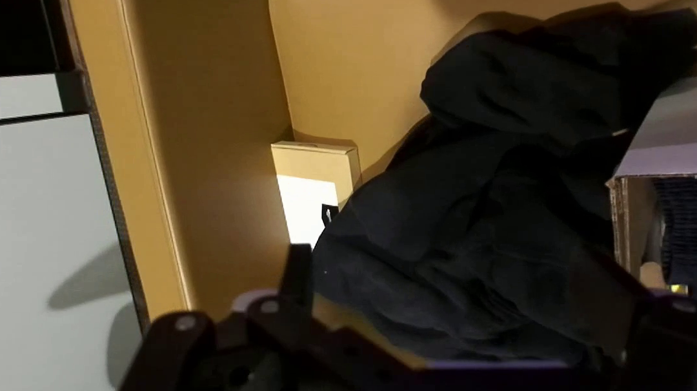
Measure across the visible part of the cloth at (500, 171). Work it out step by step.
Real size ≈ 40.7 cm
Edge pixels: (432, 358), (553, 27)
Size in the image = √((553 − 432)² + (358 − 27)²) = 352 px
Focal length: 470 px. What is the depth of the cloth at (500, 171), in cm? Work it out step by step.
Depth = focal length × real size ÷ size in the image = 470 × 40.7 ÷ 352 = 54.3 cm
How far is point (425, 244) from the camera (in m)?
0.577
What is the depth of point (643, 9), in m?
0.483
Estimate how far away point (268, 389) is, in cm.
11.6
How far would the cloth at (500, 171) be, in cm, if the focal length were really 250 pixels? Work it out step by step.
Depth = focal length × real size ÷ size in the image = 250 × 40.7 ÷ 352 = 28.9 cm
